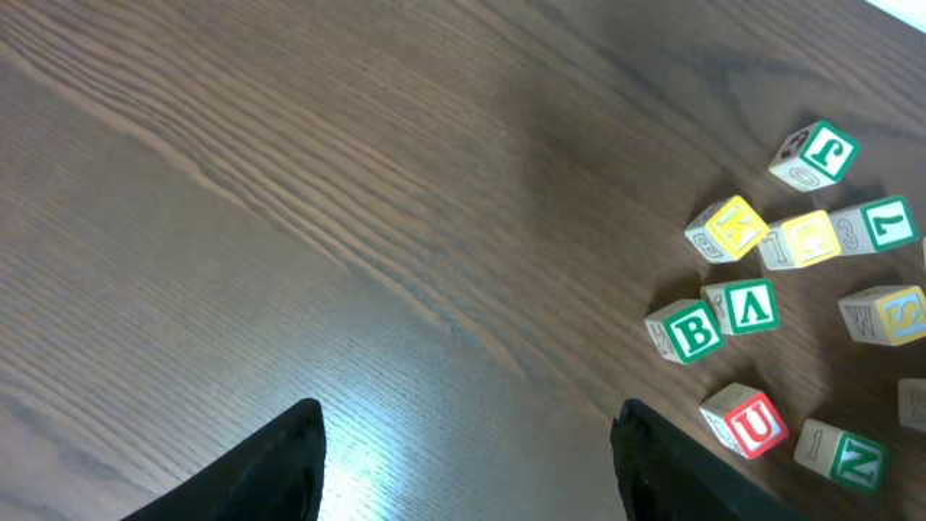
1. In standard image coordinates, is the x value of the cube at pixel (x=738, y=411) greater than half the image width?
yes
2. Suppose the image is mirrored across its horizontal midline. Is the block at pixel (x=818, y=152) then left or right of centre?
right
